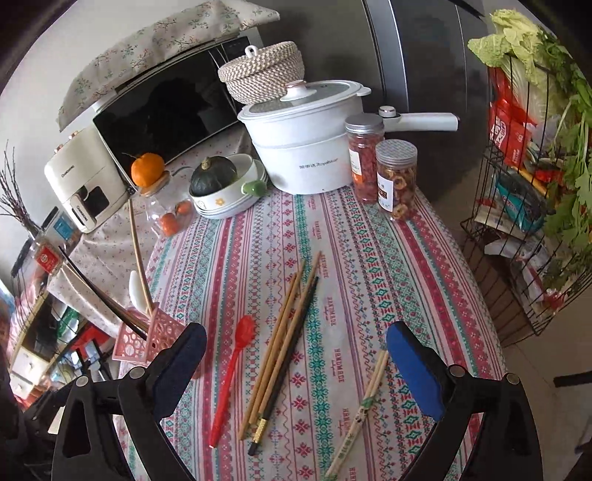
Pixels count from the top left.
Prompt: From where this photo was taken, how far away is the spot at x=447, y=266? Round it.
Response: Approximately 10 in.

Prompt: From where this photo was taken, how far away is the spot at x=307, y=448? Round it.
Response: Approximately 7 in.

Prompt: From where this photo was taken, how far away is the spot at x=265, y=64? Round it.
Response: Approximately 11 in.

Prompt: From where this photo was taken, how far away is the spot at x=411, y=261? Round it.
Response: Approximately 11 in.

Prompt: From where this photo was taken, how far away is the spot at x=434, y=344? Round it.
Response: Approximately 8 in.

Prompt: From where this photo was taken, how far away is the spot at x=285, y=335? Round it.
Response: Approximately 11 in.

